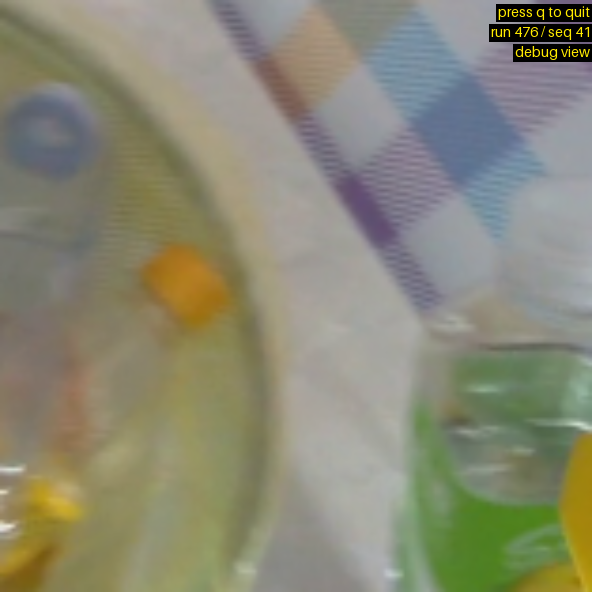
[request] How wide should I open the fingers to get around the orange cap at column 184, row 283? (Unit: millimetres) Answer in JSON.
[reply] {"answer_mm": 30}
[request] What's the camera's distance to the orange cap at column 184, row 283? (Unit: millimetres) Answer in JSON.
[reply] {"answer_mm": 263}
